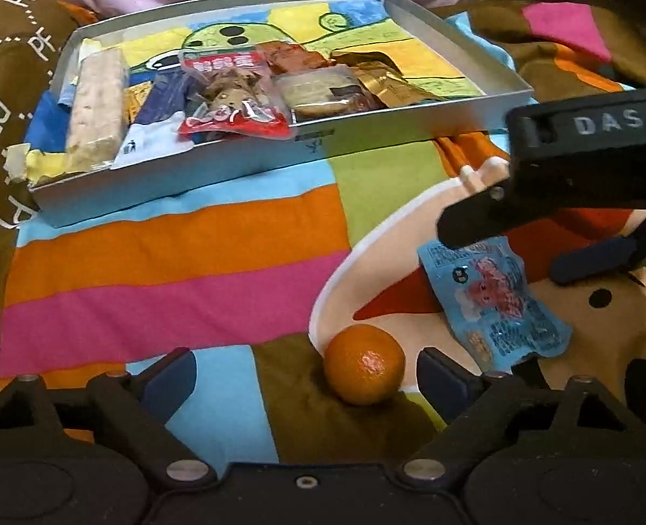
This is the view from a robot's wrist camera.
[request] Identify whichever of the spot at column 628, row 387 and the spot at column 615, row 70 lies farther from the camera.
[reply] spot at column 615, row 70
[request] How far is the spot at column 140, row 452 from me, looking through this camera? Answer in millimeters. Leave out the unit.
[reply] 63
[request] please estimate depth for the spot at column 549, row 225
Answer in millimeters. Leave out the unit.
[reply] 238
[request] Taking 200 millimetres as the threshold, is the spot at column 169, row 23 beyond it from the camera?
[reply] Yes.
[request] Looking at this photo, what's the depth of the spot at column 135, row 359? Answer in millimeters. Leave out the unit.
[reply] 167
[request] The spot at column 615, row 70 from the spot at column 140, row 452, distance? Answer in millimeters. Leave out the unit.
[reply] 479
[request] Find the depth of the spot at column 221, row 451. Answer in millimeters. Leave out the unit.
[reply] 146
